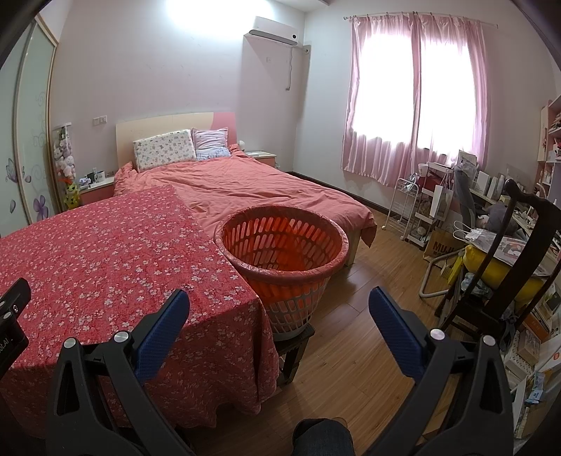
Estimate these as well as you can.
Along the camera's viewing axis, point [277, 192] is 1.32 metres out.
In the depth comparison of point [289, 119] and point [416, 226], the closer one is point [416, 226].
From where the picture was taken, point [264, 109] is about 2.65 metres away.
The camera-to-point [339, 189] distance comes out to 2.83 metres.
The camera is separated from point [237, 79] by 2.22 metres.
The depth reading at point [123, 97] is 1.50 metres.
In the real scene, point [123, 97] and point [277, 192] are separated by 2.01 metres, point to point.
